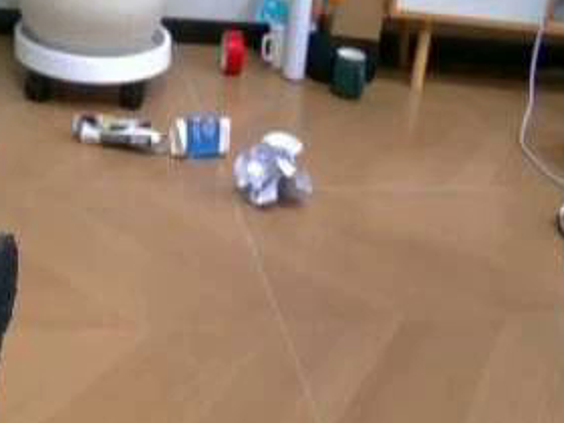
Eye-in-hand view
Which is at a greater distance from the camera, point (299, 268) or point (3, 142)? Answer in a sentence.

Between point (3, 142) and point (299, 268), the one that lies farther from the camera is point (3, 142).

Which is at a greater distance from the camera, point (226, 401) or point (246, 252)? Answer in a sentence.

Between point (246, 252) and point (226, 401), the one that lies farther from the camera is point (246, 252).

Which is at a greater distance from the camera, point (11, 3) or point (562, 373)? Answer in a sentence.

Between point (562, 373) and point (11, 3), the one that lies farther from the camera is point (11, 3).

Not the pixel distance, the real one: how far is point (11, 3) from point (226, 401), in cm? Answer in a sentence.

The distance from point (11, 3) to point (226, 401) is 142.4 cm.

